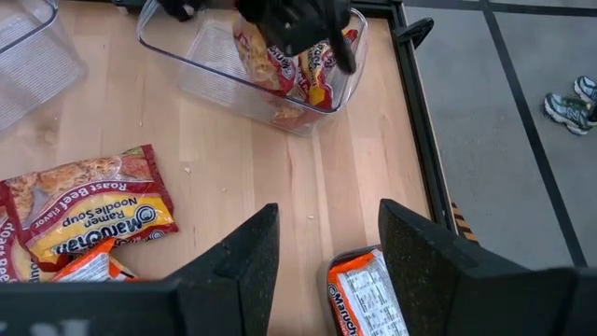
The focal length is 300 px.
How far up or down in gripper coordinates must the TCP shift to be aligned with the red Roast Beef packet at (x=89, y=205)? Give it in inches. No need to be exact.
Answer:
Down by 3 in
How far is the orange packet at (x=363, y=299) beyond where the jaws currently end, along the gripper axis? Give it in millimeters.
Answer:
139 mm
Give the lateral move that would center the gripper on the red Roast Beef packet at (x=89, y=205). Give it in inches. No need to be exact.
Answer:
Left by 9 in
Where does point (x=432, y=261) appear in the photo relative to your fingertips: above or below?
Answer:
Below
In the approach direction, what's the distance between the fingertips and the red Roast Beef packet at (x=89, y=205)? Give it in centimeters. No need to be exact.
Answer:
17 cm
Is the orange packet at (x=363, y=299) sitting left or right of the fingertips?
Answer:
Right
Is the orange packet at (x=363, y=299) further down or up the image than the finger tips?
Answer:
Down
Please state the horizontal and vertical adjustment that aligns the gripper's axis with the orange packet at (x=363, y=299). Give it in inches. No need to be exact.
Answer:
Right by 2 in and down by 7 in
